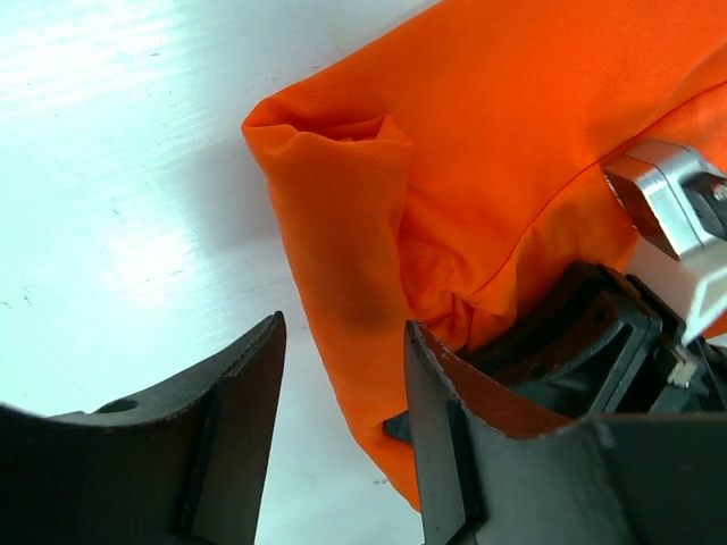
Need depth of pixel (x=666, y=23) from the camera. (in millimeters) Return JSON.
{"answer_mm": 181}
How far into the scene is pixel (x=357, y=527), counting from the camera? (in millimeters) Return JSON.
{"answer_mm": 290}
How far back from the lens is pixel (x=723, y=125)? (in millimeters) Return JSON.
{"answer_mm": 202}
What is the direct line distance between pixel (x=292, y=154) and pixel (x=122, y=39)? (in millimeters) Return JSON.
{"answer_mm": 68}
Pixel (x=141, y=352) vs pixel (x=292, y=154): how much deeper into the scene is the first? (in millimeters) Return JSON.
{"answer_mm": 47}
Depth estimate for pixel (x=122, y=39), please. (in millimeters) Return JSON.
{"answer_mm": 146}
Give me the range from the camera to pixel (x=151, y=50). (in millimeters) Return JSON.
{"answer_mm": 149}
So how far is pixel (x=141, y=352) from pixel (x=666, y=23)? (in millimeters) Return JSON.
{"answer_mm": 262}
